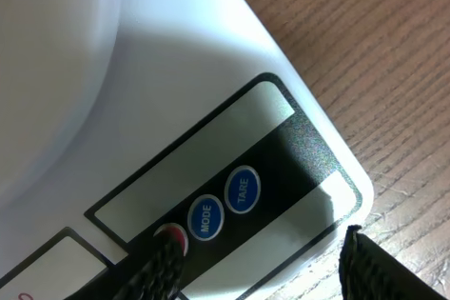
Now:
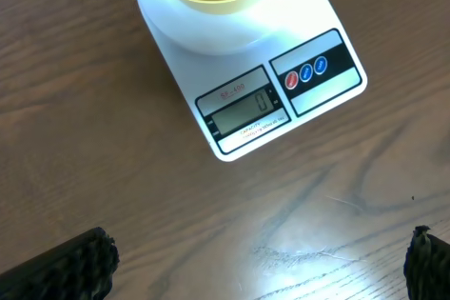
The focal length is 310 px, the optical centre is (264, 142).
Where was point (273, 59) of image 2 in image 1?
[98, 207]
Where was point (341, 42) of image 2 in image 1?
[290, 114]
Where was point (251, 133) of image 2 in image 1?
out of view
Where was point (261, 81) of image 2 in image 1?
[80, 270]
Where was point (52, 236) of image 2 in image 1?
out of view
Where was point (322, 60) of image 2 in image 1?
[245, 177]
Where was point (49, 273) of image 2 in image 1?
on the gripper
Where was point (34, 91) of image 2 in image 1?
out of view
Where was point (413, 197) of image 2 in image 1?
out of view
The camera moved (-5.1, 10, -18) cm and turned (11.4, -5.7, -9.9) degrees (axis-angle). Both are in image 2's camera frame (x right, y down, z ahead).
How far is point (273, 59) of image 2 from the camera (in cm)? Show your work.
Match in image 1: (98, 207)
Lens distortion: small
With the camera's turn undone = (98, 207) rotated by (-11.4, 5.7, 9.9) degrees = (114, 242)
Disparity in y = 242 − 59 = 183 px
Pixels from centre = 242 − 142 = 100 px
Depth = (focal length × move down − pixels from centre × move ahead) ÷ disparity = (310 × 10 − 100 × (-18)) ÷ 183 = (3100 − (-1800)) ÷ 183 = 4900 ÷ 183 = 26.8 cm
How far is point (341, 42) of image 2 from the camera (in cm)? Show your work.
Match in image 1: (290, 114)
Lens distortion: small
With the camera's turn undone = (290, 114) rotated by (-11.4, 5.7, 9.9) degrees = (321, 183)
Disparity in y = 183 − 42 = 141 px
Pixels from centre = 183 − 142 = 41 px
Depth = (focal length × move down − pixels from centre × move ahead) ÷ disparity = (310 × 10 − 41 × (-18)) ÷ 141 = (3100 − (-738)) ÷ 141 = 3838 ÷ 141 = 27.2 cm
